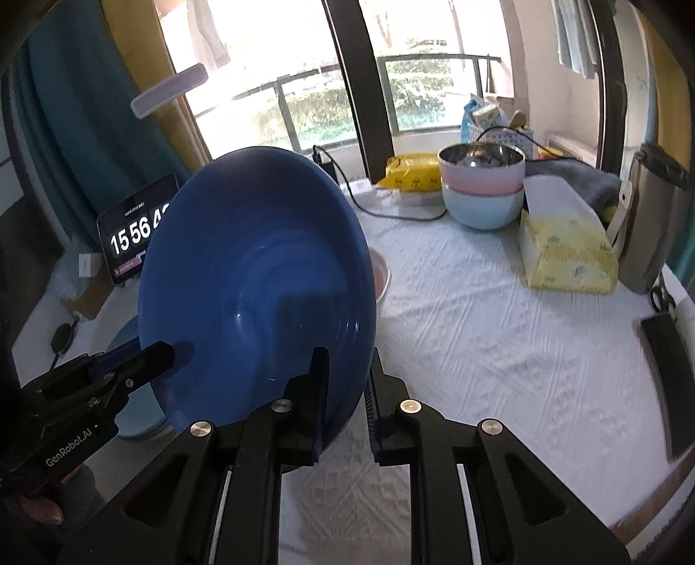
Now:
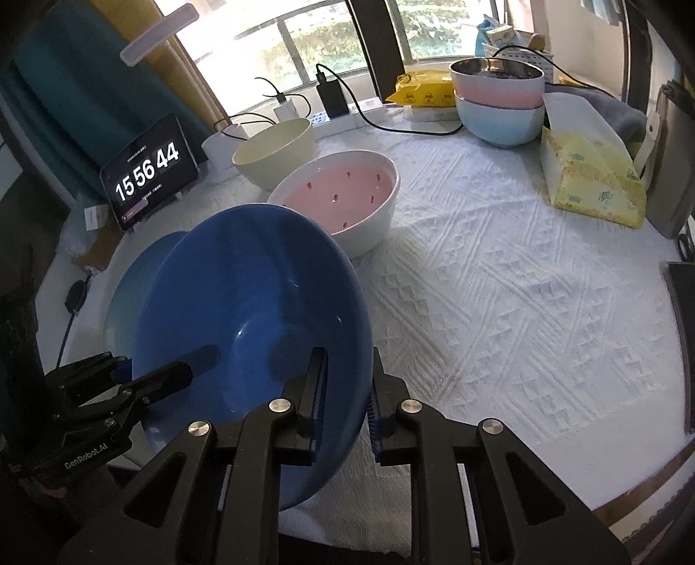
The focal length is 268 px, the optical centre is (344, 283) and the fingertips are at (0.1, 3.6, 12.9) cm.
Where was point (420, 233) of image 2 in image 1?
[406, 322]
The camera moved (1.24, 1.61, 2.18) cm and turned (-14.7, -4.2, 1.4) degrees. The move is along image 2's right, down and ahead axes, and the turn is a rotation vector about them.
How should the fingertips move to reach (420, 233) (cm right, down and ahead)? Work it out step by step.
Same point in image 1: (406, 322)
Lens distortion: too large to triangulate
Estimated depth ≈ 23.0 cm
Right of the camera ≈ 6.8 cm
Down from the camera ≈ -4.5 cm
Offset = (right, down, depth) - fingertips = (6.8, -4.5, 23.0) - (0.1, 3.6, 12.9) = (6.7, -8.1, 10.1) cm
Between the fingers? no
